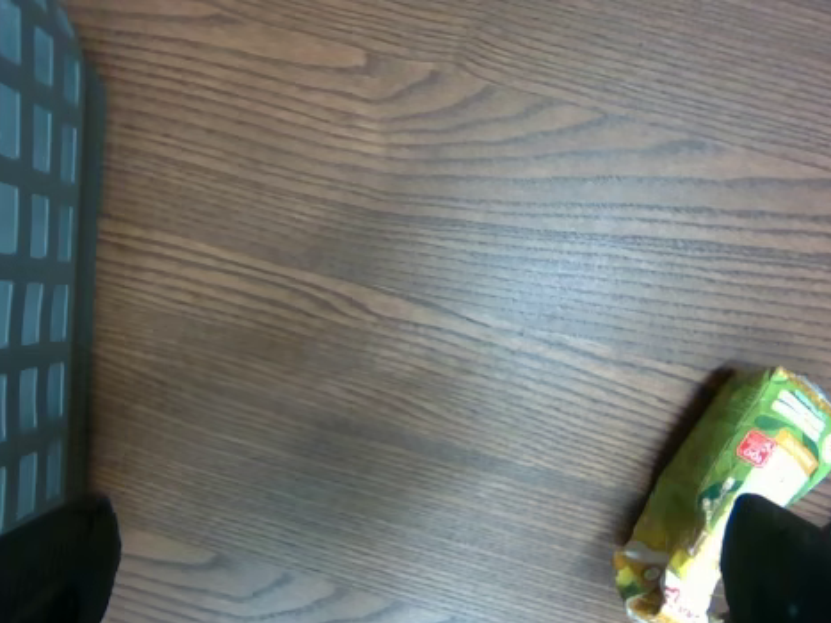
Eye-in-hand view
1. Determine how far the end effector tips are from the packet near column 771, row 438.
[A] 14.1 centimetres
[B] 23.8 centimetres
B
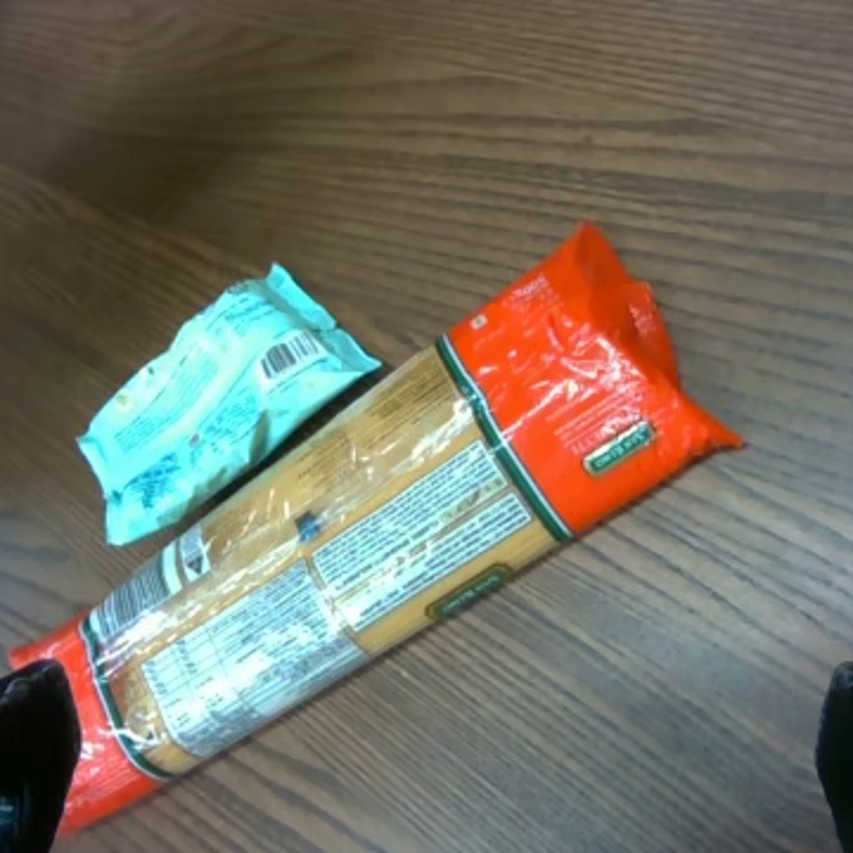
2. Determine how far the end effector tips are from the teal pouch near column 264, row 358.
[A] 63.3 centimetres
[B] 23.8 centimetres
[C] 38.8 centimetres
B
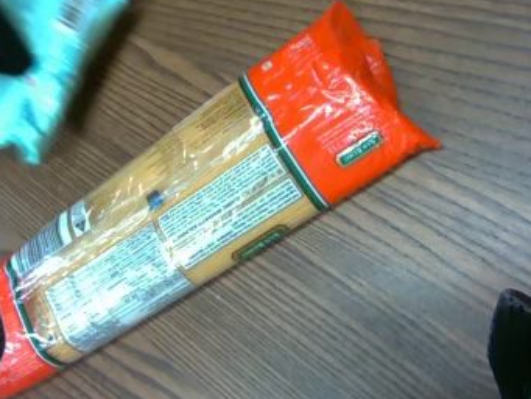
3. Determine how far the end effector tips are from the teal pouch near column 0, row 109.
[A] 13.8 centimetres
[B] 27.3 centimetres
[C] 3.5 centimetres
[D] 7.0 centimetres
B
